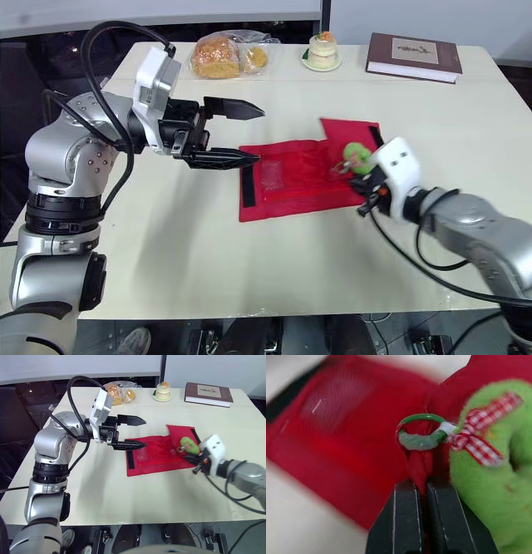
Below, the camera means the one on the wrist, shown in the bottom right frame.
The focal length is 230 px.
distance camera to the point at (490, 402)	0.088 m
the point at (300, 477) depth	0.182 m
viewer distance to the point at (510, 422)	0.086 m
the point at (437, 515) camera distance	0.065 m
